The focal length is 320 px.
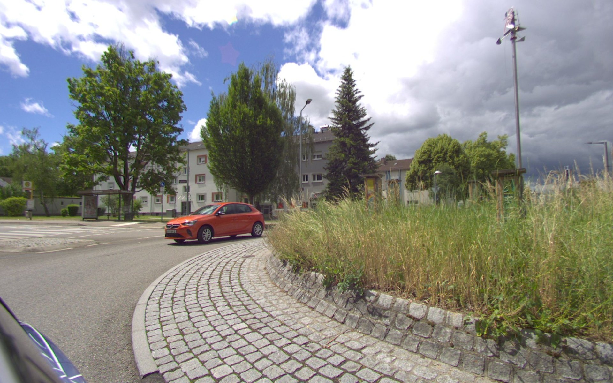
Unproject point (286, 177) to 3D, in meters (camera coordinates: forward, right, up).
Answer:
(32.33, -1.50, 1.25)

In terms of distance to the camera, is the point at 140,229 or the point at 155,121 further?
the point at 155,121

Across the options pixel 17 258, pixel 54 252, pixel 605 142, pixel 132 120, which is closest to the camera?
pixel 17 258

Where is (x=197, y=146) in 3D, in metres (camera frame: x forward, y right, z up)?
(51.84, -16.96, 6.86)

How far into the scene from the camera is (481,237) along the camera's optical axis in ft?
10.8

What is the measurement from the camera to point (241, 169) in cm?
2105

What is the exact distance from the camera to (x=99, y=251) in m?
10.6

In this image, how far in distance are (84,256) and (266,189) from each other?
12281 mm

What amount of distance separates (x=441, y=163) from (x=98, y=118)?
45.6m

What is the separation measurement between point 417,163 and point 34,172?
57912 mm

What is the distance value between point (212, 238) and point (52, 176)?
150 feet

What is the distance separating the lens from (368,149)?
3355 centimetres

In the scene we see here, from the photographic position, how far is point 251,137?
1955 centimetres

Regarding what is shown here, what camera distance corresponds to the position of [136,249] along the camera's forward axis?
10673 mm

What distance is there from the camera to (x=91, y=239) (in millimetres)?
14910

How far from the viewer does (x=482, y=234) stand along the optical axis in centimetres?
330

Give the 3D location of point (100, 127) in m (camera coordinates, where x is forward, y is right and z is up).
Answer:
(26.96, -17.04, 5.17)

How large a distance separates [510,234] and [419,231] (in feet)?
2.95

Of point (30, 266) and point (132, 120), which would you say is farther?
point (132, 120)

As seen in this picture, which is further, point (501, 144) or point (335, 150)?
point (501, 144)

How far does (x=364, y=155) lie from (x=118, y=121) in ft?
78.1

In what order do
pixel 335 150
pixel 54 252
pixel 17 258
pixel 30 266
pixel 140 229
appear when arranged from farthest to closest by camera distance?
pixel 335 150, pixel 140 229, pixel 54 252, pixel 17 258, pixel 30 266

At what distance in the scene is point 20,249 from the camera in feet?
34.7
